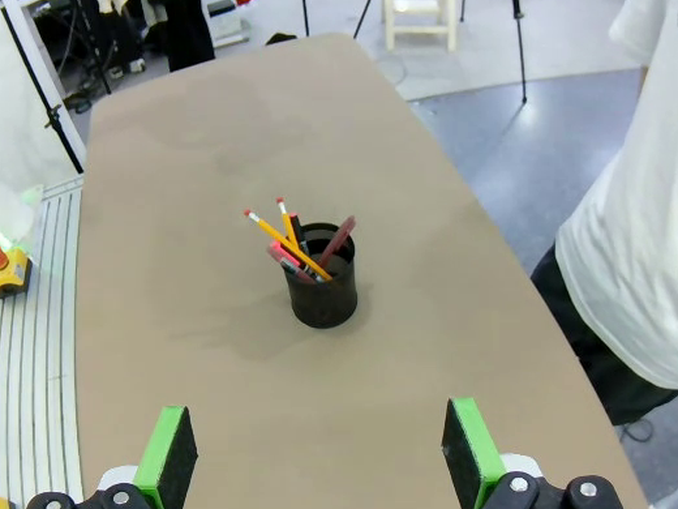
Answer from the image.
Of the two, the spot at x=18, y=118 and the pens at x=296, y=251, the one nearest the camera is the pens at x=296, y=251.
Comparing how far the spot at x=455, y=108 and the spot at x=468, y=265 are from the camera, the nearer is the spot at x=468, y=265.
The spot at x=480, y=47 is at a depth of 2746 millimeters.
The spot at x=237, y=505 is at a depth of 437 millimeters.
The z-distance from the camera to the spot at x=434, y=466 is 452 millimeters.
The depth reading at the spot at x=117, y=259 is 655 millimeters.
